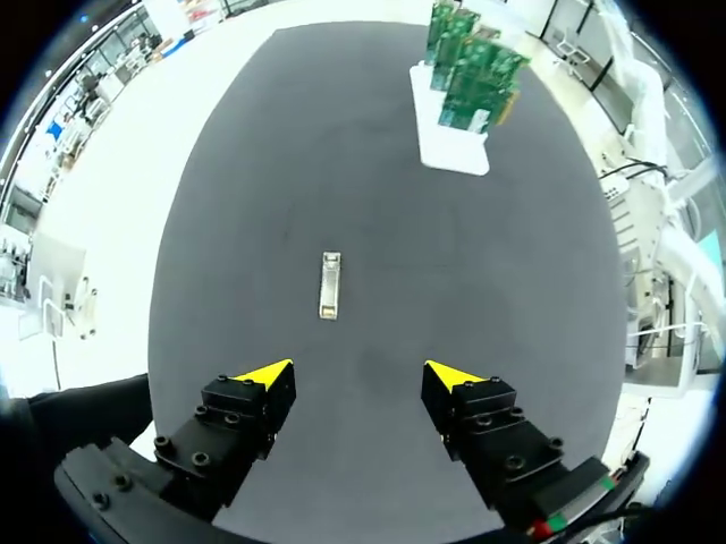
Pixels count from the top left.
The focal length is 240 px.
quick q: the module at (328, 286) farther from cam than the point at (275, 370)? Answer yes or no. Yes
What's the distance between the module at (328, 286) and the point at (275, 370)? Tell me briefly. The straight-line distance between the module at (328, 286) and the point at (275, 370) is 4.3 inches.
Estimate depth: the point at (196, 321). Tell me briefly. The point at (196, 321) is at a depth of 8.0 inches.
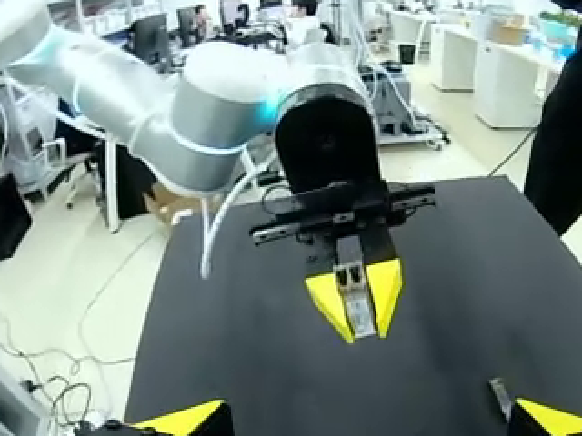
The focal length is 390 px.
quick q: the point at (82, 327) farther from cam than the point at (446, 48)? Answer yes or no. No
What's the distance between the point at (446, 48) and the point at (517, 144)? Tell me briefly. The straight-line distance between the point at (446, 48) and the point at (517, 144) is 56.4 inches.
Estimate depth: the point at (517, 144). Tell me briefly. The point at (517, 144) is at a depth of 99.8 inches.
